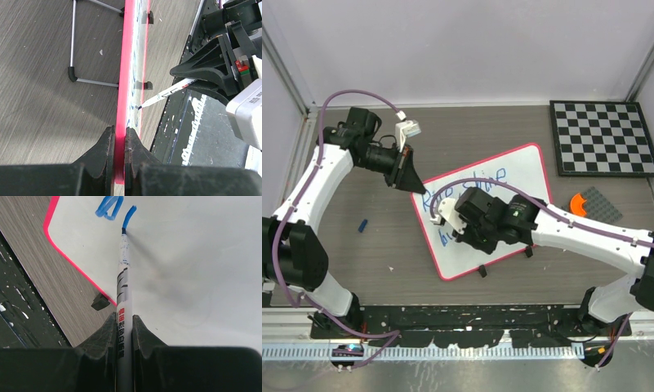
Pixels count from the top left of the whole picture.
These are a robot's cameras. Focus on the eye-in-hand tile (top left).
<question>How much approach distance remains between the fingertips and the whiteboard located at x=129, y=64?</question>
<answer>Around 2 centimeters forward.</answer>
